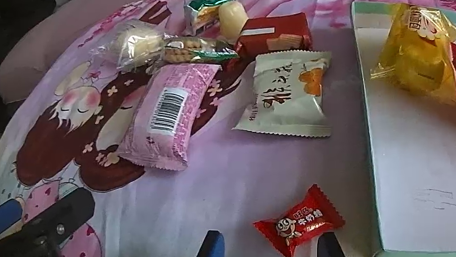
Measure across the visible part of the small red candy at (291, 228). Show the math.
True size ~ 4.0 cm
Endpoints: (270, 243), (331, 202)
Size in the image = sqrt((331 - 270)**2 + (243 - 202)**2) = 73 px
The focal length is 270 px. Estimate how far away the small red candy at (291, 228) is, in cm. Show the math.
Depth = focal length * true size / size in the image = 270 * 4.0 / 73 = 14.8 cm
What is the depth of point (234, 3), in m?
0.258
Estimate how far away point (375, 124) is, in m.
0.177
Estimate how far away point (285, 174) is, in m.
0.173
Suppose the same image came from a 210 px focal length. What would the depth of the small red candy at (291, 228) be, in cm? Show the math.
Depth = focal length * true size / size in the image = 210 * 4.0 / 73 = 11.5 cm
